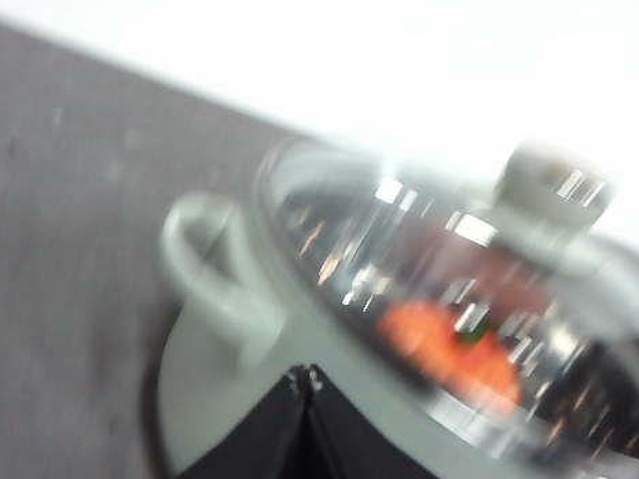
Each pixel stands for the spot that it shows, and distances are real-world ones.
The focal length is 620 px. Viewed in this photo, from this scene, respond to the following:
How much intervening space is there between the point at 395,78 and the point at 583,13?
25.4 centimetres

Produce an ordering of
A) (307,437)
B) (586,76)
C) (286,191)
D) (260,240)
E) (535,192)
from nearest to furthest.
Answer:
1. (307,437)
2. (260,240)
3. (535,192)
4. (286,191)
5. (586,76)

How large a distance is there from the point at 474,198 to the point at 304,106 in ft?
1.892

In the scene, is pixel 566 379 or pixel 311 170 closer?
pixel 311 170

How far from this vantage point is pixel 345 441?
94 mm

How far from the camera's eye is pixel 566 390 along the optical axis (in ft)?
1.194

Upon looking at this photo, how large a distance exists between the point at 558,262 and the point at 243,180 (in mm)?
422

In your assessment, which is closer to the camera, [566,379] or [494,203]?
[494,203]

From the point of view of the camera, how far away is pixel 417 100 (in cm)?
86.0

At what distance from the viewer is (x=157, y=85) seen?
767 millimetres

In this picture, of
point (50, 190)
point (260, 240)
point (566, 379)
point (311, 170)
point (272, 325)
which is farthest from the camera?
point (50, 190)

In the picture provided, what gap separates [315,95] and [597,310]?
0.545 m

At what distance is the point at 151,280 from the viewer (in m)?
0.426

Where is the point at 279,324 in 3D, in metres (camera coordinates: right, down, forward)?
(-0.015, 0.031, 0.225)

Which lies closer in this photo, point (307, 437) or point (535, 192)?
point (307, 437)

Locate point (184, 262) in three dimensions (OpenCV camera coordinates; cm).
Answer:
(-4.9, 0.9, 22.6)

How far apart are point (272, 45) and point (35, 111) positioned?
318 mm

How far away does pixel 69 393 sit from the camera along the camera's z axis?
31.4 centimetres

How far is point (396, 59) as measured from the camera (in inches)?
32.38

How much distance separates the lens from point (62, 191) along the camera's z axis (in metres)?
0.471

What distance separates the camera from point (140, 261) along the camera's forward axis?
439 mm

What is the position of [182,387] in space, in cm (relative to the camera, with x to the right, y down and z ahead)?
(-6.1, 6.6, 27.2)
